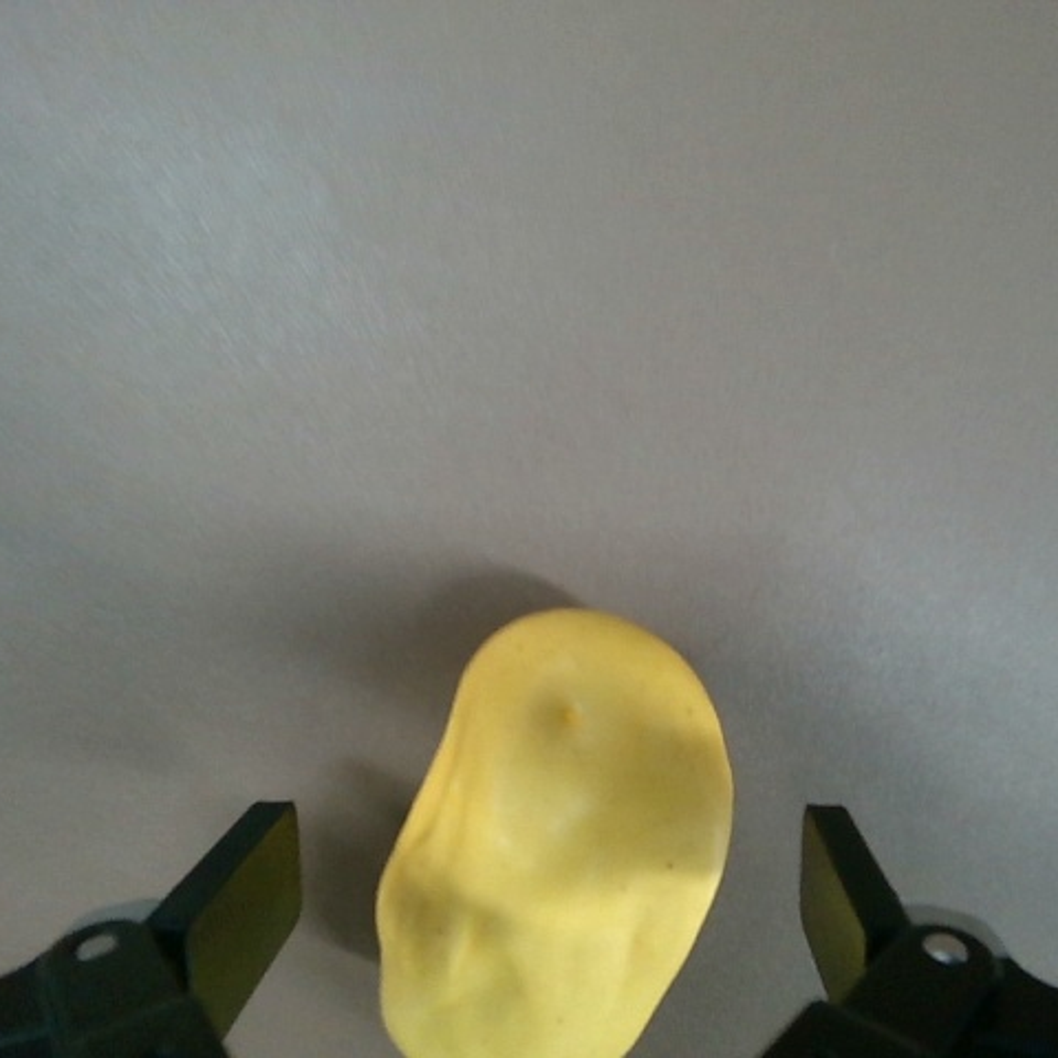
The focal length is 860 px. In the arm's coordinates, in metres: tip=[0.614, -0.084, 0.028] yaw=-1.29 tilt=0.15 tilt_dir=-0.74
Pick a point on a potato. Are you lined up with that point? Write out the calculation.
Potato: pixel (556, 851)
Where the gripper would land: (552, 861)
Error right in the image ~ 0.000 m
Error up in the image ~ 0.010 m
Image right, in the arm's axes = (cos(yaw), sin(yaw)) = (cos(-1.29), sin(-1.29)) = (0.277, -0.961)
Image up, in the arm's axes = (-sin(yaw), cos(yaw)) = (0.961, 0.277)
Move = error right * image right + error up * image up = 0.000 * (0.277, -0.961) + 0.010 * (0.961, 0.277) = (0.010, 0.003) m
New position = tip + move = (0.614, -0.084) + (0.010, 0.003) = (0.624, -0.081) m
Length of the move = sqrt(0.010**2 + 0.003**2) = 0.010 m
Lined up (within 0.02 m)? 0.010 < 0.02, so yes
